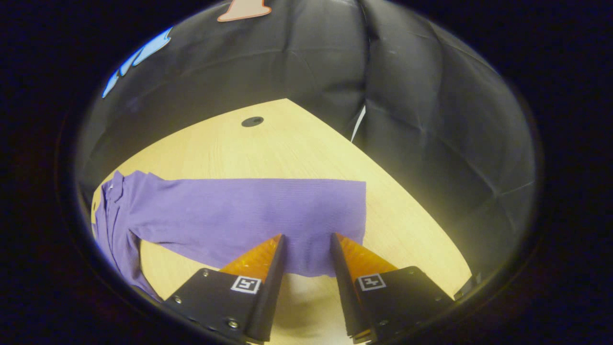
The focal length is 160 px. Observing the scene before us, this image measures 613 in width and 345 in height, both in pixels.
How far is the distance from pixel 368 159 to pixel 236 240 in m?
0.230

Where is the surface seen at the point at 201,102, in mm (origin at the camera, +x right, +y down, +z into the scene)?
(-321, -253, 330)

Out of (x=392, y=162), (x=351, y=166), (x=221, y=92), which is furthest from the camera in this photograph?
(x=392, y=162)

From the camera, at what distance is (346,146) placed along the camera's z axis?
0.260 meters

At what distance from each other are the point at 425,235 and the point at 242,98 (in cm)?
56.8

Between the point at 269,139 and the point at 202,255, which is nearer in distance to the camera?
the point at 202,255

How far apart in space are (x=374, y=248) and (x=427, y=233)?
3.23 inches

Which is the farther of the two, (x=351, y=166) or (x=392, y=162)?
(x=392, y=162)

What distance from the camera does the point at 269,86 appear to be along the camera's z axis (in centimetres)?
40.6

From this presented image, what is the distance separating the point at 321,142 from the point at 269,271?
24.5 centimetres

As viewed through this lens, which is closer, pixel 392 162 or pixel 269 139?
pixel 269 139

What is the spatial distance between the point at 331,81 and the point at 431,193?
1.683ft

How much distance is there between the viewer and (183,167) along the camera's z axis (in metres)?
0.233

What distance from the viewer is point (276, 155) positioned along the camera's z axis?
0.806 ft

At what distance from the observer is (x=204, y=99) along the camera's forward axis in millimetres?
329

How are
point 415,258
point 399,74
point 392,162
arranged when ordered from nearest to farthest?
point 415,258, point 399,74, point 392,162

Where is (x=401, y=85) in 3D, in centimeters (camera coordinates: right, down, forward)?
(26.0, -28.7, 29.2)

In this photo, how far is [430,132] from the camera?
0.294m

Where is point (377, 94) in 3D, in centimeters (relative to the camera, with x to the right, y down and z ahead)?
(21.7, -28.8, 37.8)

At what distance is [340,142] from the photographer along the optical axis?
0.885 ft

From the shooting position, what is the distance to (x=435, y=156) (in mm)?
307

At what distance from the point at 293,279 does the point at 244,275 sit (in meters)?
0.073

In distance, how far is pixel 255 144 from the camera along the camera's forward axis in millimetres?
270
